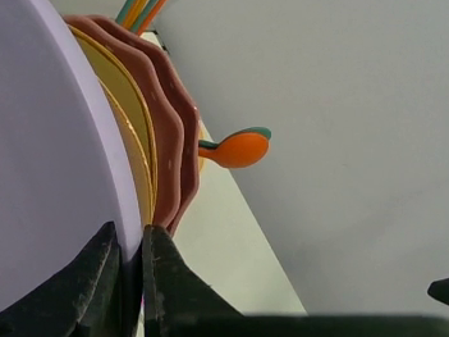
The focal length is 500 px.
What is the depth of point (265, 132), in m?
0.405
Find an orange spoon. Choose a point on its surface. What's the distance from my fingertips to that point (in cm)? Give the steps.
Where the fingertips would meet: pixel (134, 233), depth ≈ 14.9 cm
Orange spoon: pixel (244, 147), depth ≈ 40.0 cm
Ahead = object depth − fingertip depth = 40.0 − 14.9 = 25.1 cm
Right of the fingertips ≈ 7.9 cm
Down from the fingertips ≈ -3.9 cm
Total distance = √(ahead² + right² + down²) = √(25.1² + 7.9² + (-3.9)²) = 26.6 cm
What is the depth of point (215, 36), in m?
0.809
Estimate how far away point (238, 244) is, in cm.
71.4
